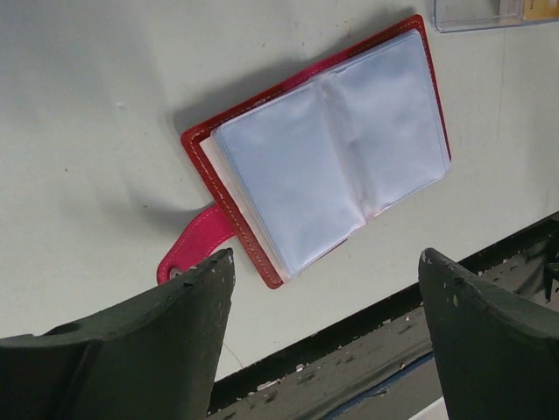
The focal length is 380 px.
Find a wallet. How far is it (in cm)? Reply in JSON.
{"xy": [309, 157], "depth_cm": 20.8}
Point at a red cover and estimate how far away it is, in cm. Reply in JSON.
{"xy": [196, 134], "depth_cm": 17.9}
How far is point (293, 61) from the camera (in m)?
0.200
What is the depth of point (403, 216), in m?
0.273
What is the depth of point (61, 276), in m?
0.177
